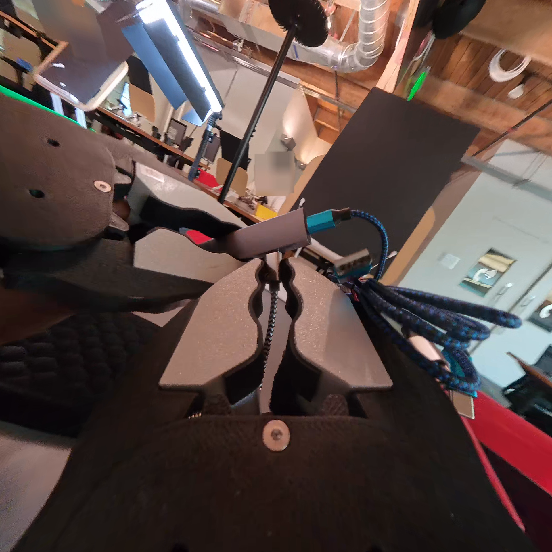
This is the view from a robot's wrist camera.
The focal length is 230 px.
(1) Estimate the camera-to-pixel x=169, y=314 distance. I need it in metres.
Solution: Along the camera's viewing axis, pixel x=169, y=314 is 0.3 m out.
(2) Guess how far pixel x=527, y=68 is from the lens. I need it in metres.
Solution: Seen from the camera, pixel x=527, y=68 lies at a depth of 2.6 m.
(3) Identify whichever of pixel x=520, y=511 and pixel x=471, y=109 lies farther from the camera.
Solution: Between pixel x=471, y=109 and pixel x=520, y=511, the one that lies farther from the camera is pixel x=471, y=109.
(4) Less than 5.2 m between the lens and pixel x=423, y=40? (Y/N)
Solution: Y.
